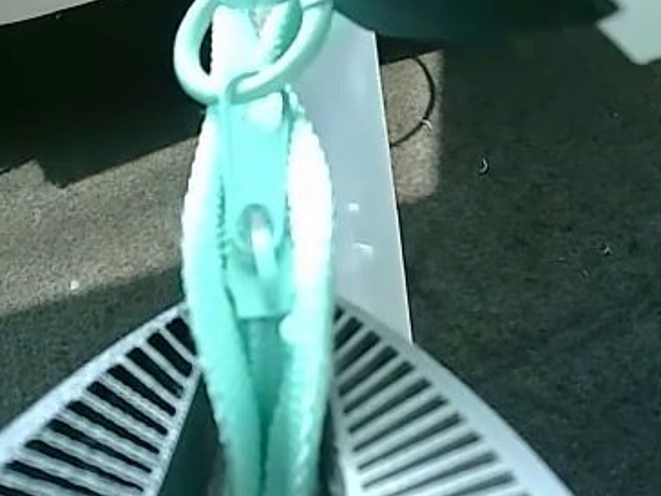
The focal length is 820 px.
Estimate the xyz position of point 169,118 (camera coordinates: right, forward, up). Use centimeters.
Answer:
(-7.5, 38.0, 6.0)

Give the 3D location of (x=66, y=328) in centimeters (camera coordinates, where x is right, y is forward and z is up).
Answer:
(-10.3, 32.4, -3.1)

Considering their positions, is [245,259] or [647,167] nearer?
[245,259]

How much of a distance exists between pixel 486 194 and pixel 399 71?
0.263ft

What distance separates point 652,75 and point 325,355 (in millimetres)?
352

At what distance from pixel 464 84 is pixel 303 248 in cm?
30.4

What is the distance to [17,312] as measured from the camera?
1.074ft

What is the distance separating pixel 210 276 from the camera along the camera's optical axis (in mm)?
109

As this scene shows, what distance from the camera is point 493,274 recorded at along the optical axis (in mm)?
344

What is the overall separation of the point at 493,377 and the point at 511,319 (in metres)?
0.026

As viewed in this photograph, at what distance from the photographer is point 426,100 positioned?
1.277ft

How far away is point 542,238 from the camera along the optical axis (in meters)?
0.353

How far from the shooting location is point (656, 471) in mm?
305

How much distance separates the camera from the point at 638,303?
340 millimetres

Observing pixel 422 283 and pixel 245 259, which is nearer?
pixel 245 259

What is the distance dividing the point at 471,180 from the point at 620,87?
96 millimetres

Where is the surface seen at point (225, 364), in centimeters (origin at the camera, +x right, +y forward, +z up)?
(-1.4, 10.8, -1.5)

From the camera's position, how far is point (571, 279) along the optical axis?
34.4cm

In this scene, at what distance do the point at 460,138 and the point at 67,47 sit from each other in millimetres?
199

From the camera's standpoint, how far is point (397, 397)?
10.1cm

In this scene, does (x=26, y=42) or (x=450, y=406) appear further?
(x=26, y=42)
